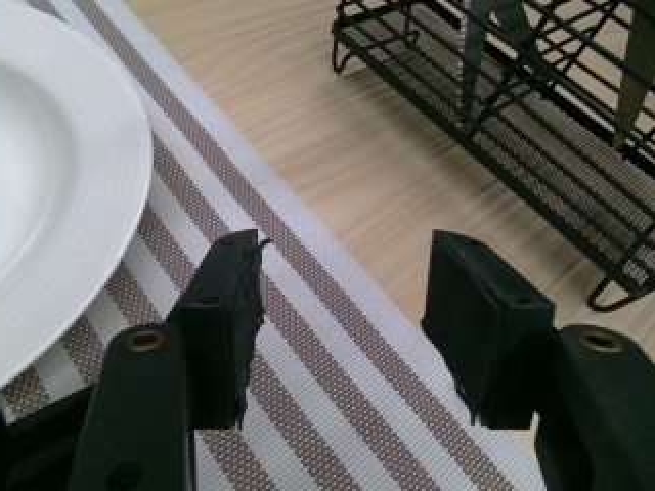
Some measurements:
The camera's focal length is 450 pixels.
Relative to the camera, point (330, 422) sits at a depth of 16.2 cm.
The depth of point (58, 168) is 17.7 cm.
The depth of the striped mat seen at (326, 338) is 17.9 cm.
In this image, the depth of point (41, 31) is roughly 19.2 cm.
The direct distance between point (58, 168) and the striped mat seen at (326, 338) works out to 13.0 cm.
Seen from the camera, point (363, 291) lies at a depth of 19.3 cm.
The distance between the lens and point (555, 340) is 7.3 cm.
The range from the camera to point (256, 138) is 22.9 cm.
